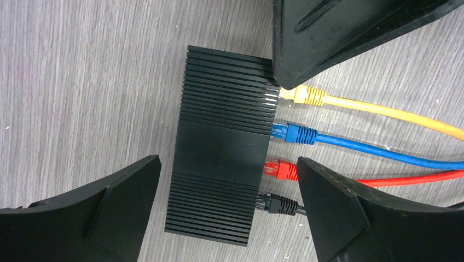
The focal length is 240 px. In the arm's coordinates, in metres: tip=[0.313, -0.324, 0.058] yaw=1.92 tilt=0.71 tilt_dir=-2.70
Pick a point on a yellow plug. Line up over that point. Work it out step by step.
Yellow plug: at (306, 95)
Going straight down, the gripper lands at: (229, 153)
Gap right in the picture: about 0.053 m
Gap up in the picture: about 0.041 m
Picture right, in the arm's axes = (cos(yaw), sin(yaw)) = (cos(1.92), sin(1.92)) = (-0.342, 0.940)
Picture up, in the arm's axes = (-sin(yaw), cos(yaw)) = (-0.940, -0.342)
Move = gap right * picture right + gap up * picture up = 0.053 * (-0.342, 0.940) + 0.041 * (-0.940, -0.342) = (-0.057, 0.036) m
New position = tip + move = (0.313, -0.324) + (-0.057, 0.036) = (0.256, -0.288) m
Length of the move = sqrt((-0.057)^2 + 0.036^2) = 0.067 m
Lined up already (within 0.02 m)? 0.067 >= 0.02, so no
